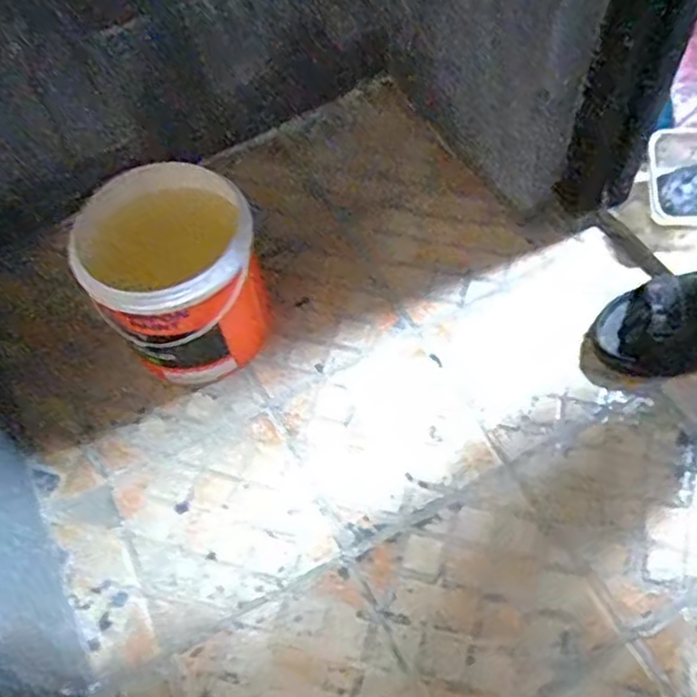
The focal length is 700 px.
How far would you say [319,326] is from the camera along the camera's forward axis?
2.902ft

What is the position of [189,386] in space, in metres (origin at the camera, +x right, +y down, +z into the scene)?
(-0.191, 0.046, 0.840)

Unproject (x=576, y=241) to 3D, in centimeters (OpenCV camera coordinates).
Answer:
(29.5, -13.9, 90.5)

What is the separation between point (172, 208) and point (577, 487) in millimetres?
562

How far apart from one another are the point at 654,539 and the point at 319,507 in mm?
345

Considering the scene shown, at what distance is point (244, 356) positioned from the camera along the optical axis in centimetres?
82.4

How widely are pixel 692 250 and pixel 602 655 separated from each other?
19.76 inches

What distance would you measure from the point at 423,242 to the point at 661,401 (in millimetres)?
367

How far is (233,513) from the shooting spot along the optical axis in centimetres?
75.2

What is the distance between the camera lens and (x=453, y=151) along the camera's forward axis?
947 millimetres

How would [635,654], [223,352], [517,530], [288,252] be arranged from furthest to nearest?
[288,252] → [223,352] → [517,530] → [635,654]

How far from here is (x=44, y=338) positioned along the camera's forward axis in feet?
2.693

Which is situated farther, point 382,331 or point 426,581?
point 382,331

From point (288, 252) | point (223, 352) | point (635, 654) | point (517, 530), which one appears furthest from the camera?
point (288, 252)

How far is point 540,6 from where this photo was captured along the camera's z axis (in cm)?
69.2

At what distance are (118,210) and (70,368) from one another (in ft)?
0.672

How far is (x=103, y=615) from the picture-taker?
0.707 metres

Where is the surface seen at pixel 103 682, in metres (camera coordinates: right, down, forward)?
(-0.238, 0.324, 0.678)

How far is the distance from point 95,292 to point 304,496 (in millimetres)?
303

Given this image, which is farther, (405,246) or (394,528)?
(405,246)

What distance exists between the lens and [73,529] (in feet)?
2.492

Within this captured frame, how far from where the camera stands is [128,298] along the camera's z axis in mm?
664

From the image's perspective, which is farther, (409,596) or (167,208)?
(167,208)
